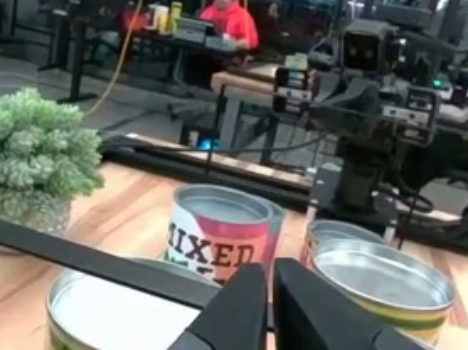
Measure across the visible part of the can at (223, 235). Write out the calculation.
Physical span ≈ 5.1 cm
Edge pixels: (169, 226), (268, 243)
Span in the image = √((268 − 169)² + (243 − 226)²) = 100 px
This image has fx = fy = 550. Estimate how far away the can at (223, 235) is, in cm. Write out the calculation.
Distance from the camera = focal length × physical span ÷ span in the image = 550 × 5.1 ÷ 100 = 28.1 cm
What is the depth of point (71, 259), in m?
0.139
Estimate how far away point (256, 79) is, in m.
2.141
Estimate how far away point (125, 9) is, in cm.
396.6
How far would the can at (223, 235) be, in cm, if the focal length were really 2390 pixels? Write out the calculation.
Distance from the camera = focal length × physical span ÷ span in the image = 2390 × 5.1 ÷ 100 = 121.9 cm
